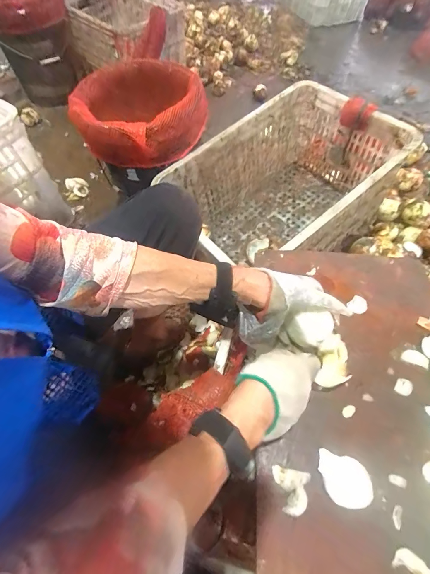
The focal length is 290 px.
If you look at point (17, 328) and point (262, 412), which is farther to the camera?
point (262, 412)

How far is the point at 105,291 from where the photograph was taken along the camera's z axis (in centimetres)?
30.9

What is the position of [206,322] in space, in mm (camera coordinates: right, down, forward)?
(-22, 87, 728)

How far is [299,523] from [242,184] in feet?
2.609

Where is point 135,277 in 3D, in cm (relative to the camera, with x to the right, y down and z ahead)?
(-8.8, -1.1, 31.9)

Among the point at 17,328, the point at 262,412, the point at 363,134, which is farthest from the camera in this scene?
the point at 363,134

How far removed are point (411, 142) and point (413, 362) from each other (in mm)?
478

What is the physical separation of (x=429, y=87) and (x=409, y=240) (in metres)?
1.226

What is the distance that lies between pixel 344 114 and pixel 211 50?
3.599 ft

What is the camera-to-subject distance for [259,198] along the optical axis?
0.948 metres

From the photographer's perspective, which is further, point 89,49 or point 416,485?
point 89,49

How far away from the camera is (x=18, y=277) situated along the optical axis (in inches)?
10.40

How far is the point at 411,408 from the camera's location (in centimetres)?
40.3

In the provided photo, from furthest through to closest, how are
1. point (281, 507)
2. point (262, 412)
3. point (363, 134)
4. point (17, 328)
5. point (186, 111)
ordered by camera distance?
point (363, 134) → point (186, 111) → point (281, 507) → point (262, 412) → point (17, 328)

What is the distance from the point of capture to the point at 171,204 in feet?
1.417

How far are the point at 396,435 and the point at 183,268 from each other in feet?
1.146

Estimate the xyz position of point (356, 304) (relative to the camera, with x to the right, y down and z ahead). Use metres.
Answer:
(0.229, 0.027, 0.474)

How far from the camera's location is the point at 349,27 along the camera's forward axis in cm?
172.0

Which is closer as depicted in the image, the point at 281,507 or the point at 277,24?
the point at 281,507

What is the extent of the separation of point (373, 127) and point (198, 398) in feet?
2.397

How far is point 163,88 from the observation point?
0.724 meters

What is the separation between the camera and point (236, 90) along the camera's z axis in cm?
136.3

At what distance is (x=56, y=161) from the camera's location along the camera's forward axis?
1.167 m
